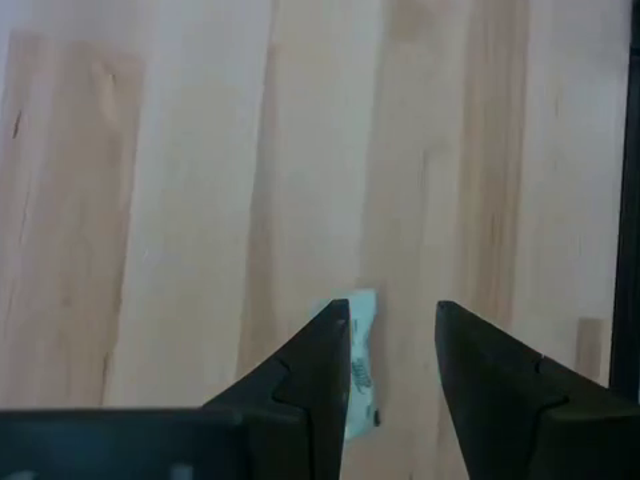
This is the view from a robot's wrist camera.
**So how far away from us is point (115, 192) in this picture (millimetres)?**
164 millimetres

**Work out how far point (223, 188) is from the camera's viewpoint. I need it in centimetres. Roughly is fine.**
17 centimetres

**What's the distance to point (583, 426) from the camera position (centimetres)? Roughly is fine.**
5 centimetres

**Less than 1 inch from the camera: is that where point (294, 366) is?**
No

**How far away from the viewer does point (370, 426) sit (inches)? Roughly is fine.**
7 inches

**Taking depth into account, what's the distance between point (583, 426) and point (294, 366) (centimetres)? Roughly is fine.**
4 centimetres

